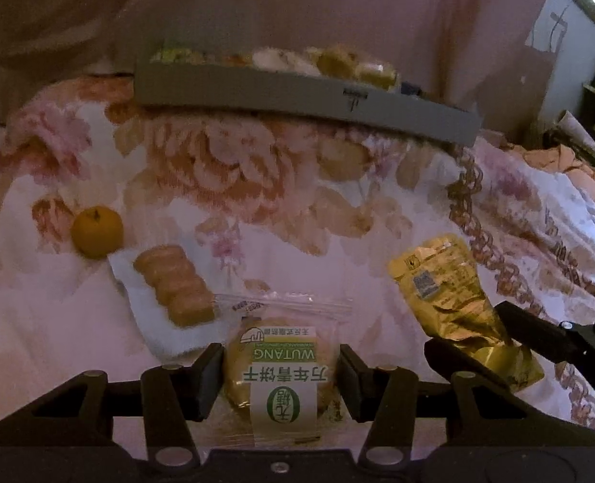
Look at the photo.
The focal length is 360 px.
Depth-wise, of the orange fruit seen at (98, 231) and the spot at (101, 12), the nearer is the orange fruit seen at (98, 231).
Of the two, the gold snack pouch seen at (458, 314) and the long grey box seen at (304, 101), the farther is the long grey box.
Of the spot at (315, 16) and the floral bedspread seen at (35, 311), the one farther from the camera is the spot at (315, 16).
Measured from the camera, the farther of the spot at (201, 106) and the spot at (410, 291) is the spot at (201, 106).
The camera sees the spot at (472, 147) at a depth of 402 millimeters.
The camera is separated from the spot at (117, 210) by 252 millimeters.
